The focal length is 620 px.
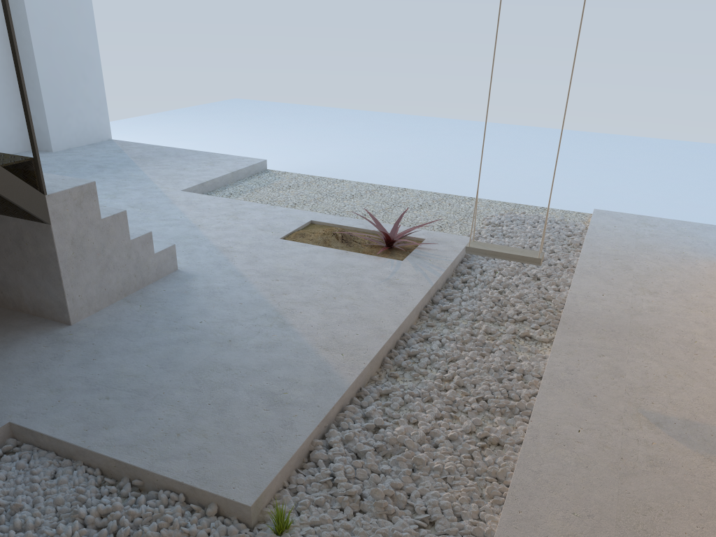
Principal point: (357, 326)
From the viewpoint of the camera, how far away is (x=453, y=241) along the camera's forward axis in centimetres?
489

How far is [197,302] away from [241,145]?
28.9 ft

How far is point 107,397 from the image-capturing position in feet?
9.22

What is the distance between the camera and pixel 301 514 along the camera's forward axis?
230cm

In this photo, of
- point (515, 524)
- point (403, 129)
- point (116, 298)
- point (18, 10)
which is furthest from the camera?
point (403, 129)

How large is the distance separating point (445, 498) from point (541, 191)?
7867 mm

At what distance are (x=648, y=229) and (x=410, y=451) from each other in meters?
4.01

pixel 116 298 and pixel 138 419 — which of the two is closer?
pixel 138 419

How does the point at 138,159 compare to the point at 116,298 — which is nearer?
the point at 116,298

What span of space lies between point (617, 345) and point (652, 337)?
11.0 inches

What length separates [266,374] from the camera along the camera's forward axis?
9.95 ft

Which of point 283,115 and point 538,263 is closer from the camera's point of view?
point 538,263

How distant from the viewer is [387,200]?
20.7 feet

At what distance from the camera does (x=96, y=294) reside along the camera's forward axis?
11.6 feet

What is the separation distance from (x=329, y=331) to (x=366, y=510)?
130 cm

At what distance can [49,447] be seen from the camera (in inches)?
102

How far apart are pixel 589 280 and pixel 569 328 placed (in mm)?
851

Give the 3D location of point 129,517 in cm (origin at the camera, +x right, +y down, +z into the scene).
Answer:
(-83, 69, 224)

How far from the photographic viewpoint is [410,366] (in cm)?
337

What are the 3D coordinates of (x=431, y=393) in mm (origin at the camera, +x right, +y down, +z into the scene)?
(365, 332, 3082)

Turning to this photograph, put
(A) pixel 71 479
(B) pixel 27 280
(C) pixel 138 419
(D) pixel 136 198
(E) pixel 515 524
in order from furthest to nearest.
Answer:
1. (D) pixel 136 198
2. (B) pixel 27 280
3. (C) pixel 138 419
4. (A) pixel 71 479
5. (E) pixel 515 524

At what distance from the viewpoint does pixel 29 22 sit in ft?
21.9

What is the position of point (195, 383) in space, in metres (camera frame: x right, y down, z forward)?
(-0.77, 0.27, 2.94)
